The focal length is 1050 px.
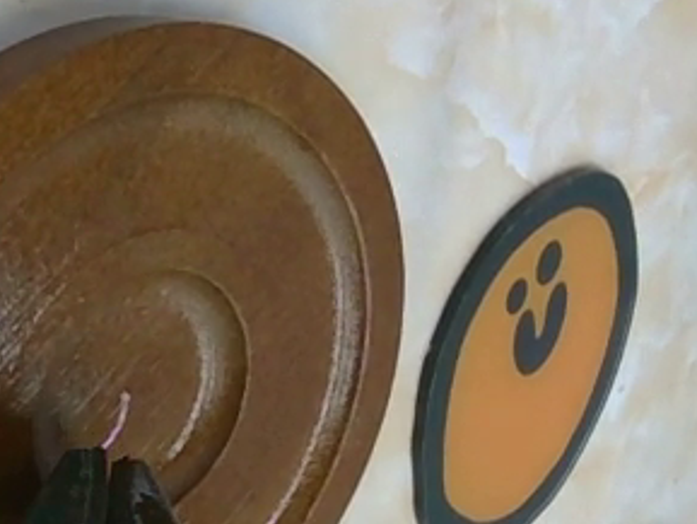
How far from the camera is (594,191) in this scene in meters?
0.251

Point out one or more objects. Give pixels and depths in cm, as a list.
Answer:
- brown coaster (100,257): 13.6 cm
- black-and-orange coaster (524,363): 25.0 cm

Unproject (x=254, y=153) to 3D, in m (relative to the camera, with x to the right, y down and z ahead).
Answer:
(-0.014, -0.015, 0.152)

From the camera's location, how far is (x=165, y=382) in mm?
151

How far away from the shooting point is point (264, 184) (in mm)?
156

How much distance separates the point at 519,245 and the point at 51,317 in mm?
124

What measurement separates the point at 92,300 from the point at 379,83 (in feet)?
0.236

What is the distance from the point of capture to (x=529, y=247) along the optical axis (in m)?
0.237

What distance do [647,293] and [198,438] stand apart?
165 mm

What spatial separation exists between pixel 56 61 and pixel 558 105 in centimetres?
13.4

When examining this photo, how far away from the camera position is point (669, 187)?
284mm

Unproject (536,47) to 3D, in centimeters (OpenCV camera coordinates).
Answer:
(3.4, -4.1, 22.1)

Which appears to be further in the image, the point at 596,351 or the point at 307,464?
the point at 596,351

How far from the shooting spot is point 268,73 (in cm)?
15.0

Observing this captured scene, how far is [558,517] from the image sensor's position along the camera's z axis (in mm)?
290

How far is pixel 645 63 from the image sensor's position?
0.842ft
